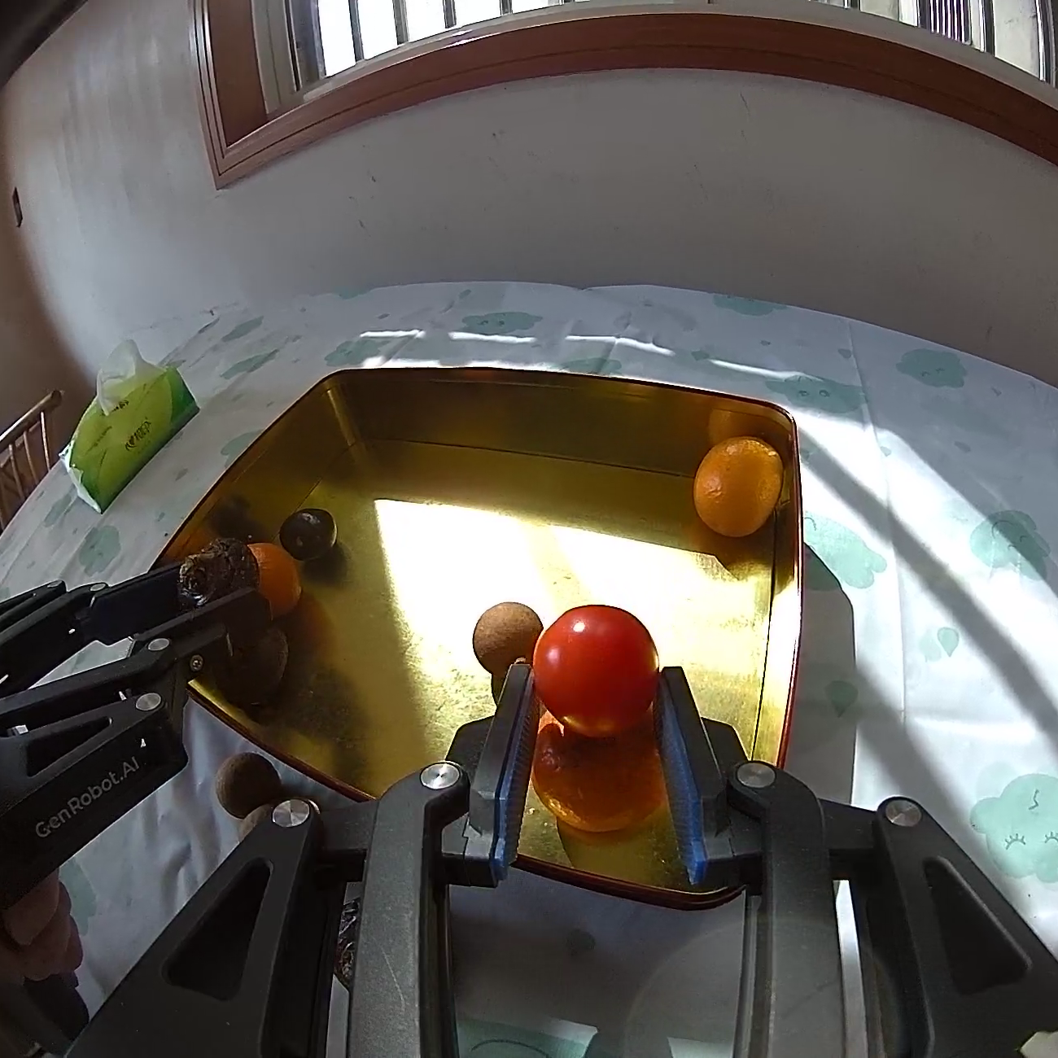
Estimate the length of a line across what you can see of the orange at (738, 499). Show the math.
Actual span ≈ 3.9 cm
Opposite edges: (738, 438), (738, 536)
Apparent span = 536 − 438 = 98 px
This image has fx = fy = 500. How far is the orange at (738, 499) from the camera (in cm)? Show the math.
Distance = focal length × actual span / apparent span = 500 × 3.9 / 98 = 19.9 cm
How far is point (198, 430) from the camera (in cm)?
31.5
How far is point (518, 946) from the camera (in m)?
0.111
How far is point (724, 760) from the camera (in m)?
0.084
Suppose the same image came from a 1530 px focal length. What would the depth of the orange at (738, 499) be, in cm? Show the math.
Distance = focal length × actual span / apparent span = 1530 × 3.9 / 98 = 60.9 cm
